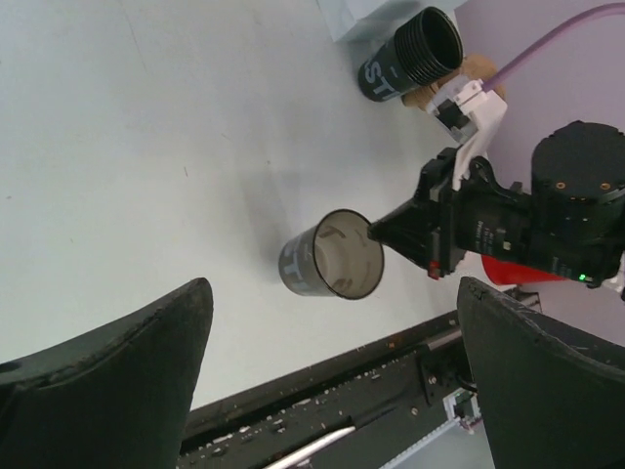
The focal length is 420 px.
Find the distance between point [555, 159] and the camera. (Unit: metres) It's about 0.240 metres away.
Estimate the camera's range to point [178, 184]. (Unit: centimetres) It's roughly 44.1 centimetres from the lens.
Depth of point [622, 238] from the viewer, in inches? About 9.9 inches.
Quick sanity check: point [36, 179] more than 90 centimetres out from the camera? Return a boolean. false
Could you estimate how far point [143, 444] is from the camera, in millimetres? Roughly 99 millimetres.
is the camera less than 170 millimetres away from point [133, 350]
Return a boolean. true
